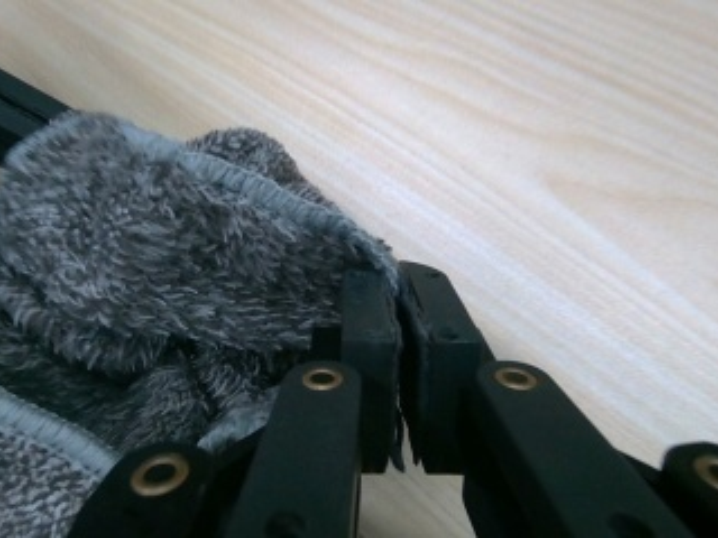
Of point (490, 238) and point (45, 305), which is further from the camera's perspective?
point (490, 238)

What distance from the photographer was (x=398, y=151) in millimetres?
176

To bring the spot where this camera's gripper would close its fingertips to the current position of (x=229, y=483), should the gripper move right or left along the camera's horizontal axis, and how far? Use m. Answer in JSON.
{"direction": "left", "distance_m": 0.022}

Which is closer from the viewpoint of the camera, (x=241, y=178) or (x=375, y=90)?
(x=241, y=178)

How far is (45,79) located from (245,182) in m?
0.169

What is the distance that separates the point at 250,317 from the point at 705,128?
0.169 metres

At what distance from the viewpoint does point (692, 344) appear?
142 millimetres

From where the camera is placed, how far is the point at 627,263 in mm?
153

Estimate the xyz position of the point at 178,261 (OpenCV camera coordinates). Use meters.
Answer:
(-0.037, -0.002, 0.099)

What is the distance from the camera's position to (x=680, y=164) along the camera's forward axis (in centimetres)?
16.6

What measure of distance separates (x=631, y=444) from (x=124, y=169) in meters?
0.143

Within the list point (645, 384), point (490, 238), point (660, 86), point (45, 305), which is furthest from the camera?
point (660, 86)

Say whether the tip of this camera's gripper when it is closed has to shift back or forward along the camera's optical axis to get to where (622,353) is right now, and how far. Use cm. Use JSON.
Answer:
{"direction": "forward", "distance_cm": 2.9}

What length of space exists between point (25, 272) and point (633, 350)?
0.506ft

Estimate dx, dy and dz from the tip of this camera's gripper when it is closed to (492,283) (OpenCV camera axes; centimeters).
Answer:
(3.6, -0.2, 4.1)

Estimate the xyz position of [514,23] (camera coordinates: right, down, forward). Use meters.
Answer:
(0.063, -0.100, 0.198)

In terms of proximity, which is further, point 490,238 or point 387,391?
point 490,238

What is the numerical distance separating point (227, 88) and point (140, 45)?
0.052m

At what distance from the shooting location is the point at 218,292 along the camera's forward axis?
0.334 ft

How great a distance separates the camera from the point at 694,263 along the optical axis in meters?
0.152

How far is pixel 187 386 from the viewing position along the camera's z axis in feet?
0.366

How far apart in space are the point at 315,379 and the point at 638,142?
0.513 feet

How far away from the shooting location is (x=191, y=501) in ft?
0.167

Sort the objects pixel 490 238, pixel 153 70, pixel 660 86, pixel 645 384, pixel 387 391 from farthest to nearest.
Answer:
pixel 153 70 → pixel 660 86 → pixel 490 238 → pixel 645 384 → pixel 387 391

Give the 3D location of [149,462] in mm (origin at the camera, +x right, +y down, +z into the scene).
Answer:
(-24, 23, 56)

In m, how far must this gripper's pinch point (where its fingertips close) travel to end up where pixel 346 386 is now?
0.047

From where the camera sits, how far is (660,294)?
148mm
